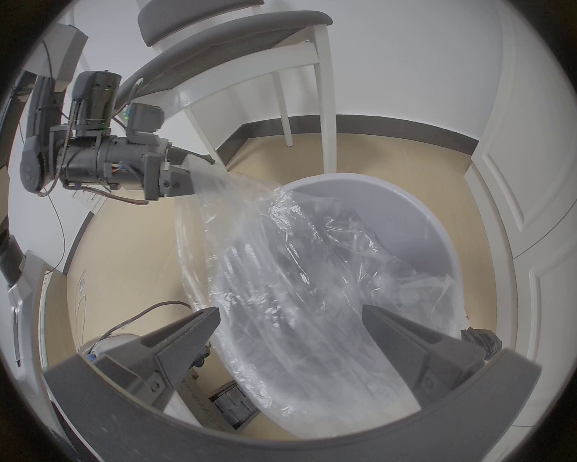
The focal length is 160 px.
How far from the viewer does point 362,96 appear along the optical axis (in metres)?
0.473

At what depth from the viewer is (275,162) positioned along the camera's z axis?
0.624m

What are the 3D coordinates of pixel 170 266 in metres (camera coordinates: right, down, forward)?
(-0.427, 0.125, 0.471)

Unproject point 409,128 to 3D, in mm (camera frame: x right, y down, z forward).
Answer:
(540, -460, 500)

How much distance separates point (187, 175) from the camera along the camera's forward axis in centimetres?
13.5

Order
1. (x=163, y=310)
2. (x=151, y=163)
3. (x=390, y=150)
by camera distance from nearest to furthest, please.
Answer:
(x=151, y=163) → (x=163, y=310) → (x=390, y=150)

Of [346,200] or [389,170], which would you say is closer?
[346,200]

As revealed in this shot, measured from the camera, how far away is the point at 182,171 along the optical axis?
132 millimetres

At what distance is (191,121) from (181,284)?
57.5cm

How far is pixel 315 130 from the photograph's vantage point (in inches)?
26.70

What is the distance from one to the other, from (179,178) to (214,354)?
15.77 inches

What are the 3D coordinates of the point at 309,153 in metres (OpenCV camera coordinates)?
(0.088, -0.326, 0.604)

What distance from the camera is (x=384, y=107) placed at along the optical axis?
18.73 inches

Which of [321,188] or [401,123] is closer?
[321,188]

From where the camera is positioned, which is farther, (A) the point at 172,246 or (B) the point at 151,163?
(A) the point at 172,246

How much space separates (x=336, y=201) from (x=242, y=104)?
0.810m

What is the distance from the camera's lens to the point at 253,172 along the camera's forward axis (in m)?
0.619

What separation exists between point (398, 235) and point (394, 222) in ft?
0.061

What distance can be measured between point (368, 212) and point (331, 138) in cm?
22.0

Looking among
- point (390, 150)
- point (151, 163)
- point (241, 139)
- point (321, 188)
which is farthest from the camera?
point (241, 139)

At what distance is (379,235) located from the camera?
198 mm

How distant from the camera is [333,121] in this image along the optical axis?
0.906ft

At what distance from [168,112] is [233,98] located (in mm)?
665
